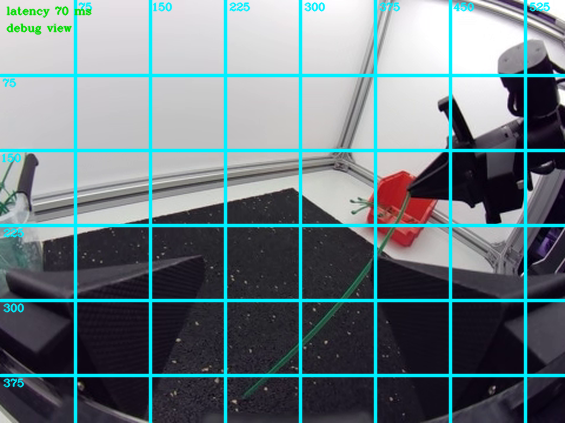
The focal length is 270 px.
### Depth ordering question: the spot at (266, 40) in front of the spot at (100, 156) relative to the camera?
nope

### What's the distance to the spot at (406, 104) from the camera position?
~784 mm

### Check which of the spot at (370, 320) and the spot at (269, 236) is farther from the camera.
the spot at (269, 236)

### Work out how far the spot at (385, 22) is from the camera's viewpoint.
~722 mm

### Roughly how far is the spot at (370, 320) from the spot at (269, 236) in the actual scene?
~240 mm

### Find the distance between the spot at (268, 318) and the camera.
~346 mm

